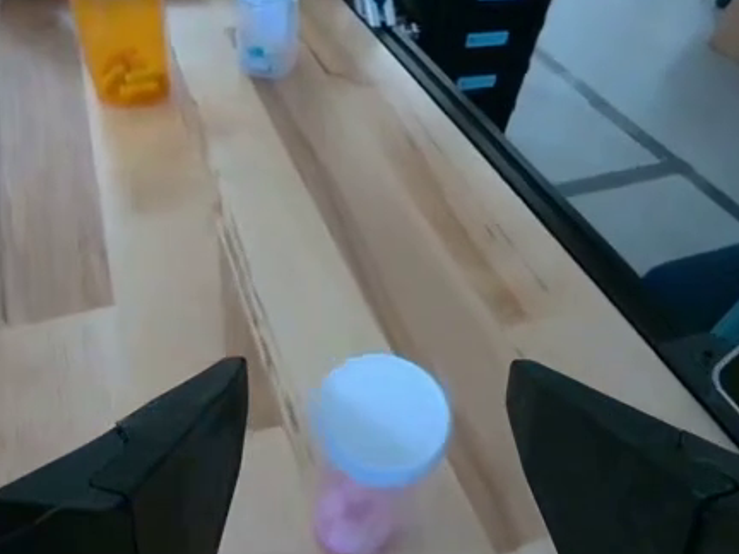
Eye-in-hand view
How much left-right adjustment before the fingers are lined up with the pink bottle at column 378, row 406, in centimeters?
left by 0.2 cm
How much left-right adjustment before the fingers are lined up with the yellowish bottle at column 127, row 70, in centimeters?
left by 11.5 cm
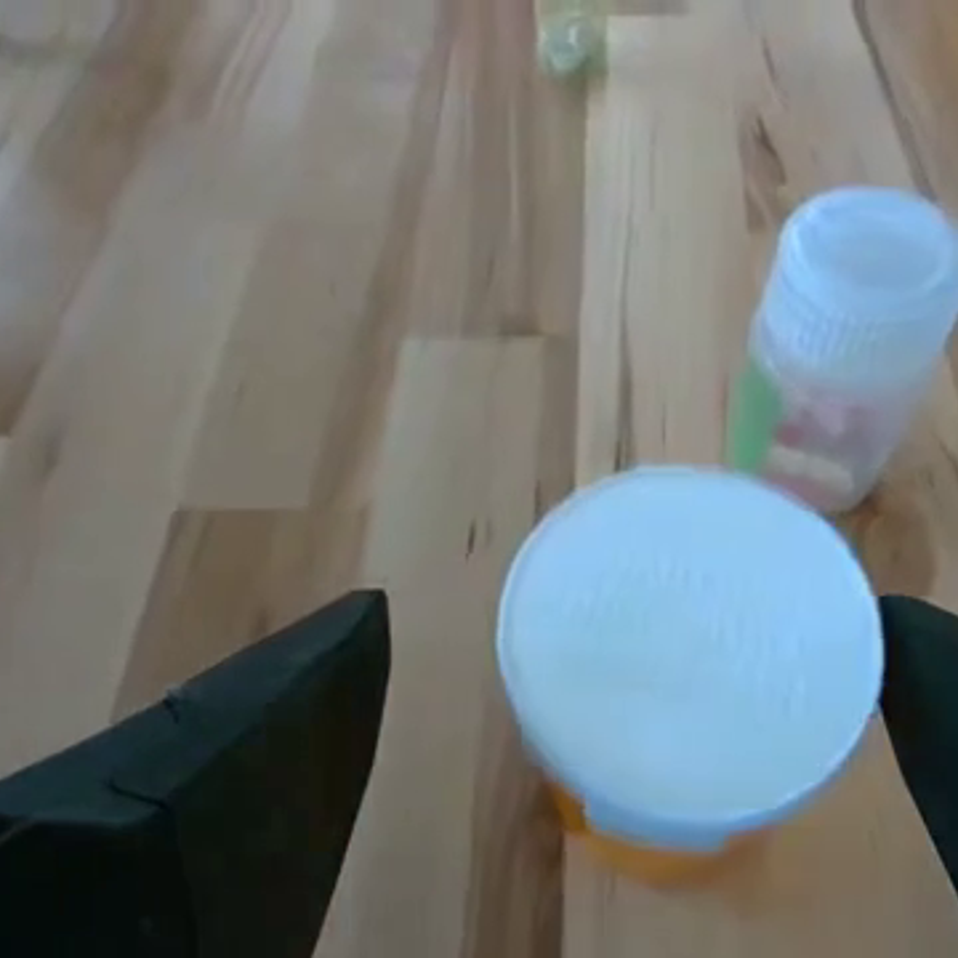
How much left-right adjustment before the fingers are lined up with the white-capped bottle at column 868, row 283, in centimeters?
right by 3.7 cm
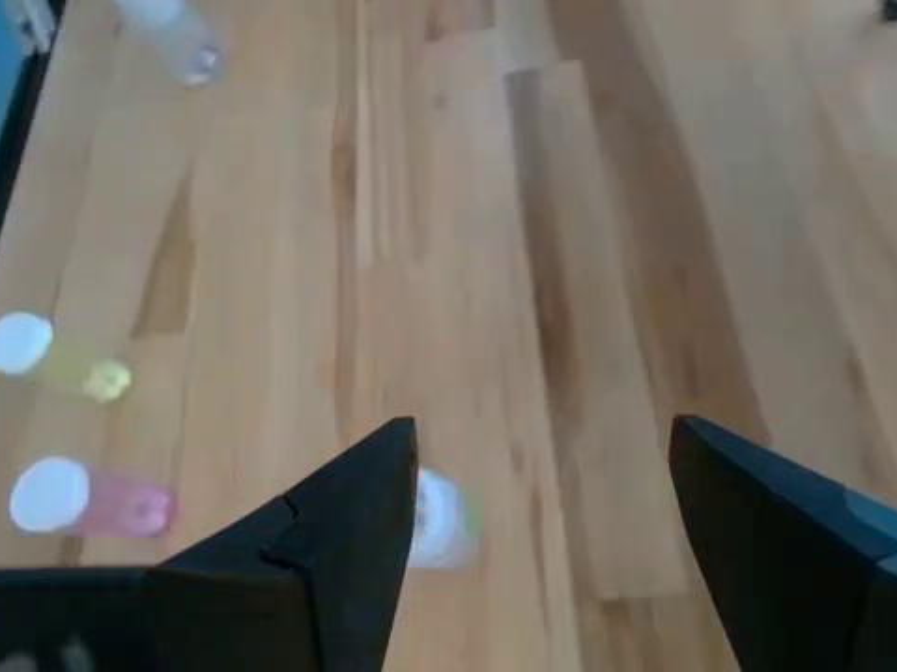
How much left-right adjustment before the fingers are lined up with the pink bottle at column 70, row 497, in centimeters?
left by 16.8 cm
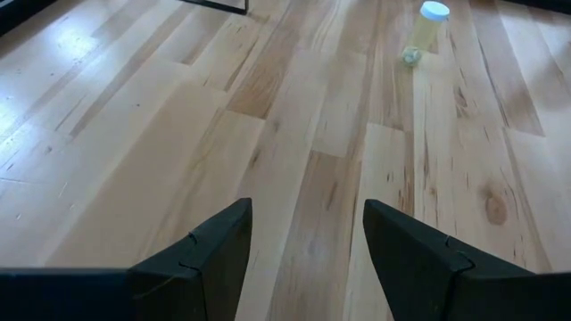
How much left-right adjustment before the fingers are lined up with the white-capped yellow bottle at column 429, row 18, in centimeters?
right by 12.6 cm
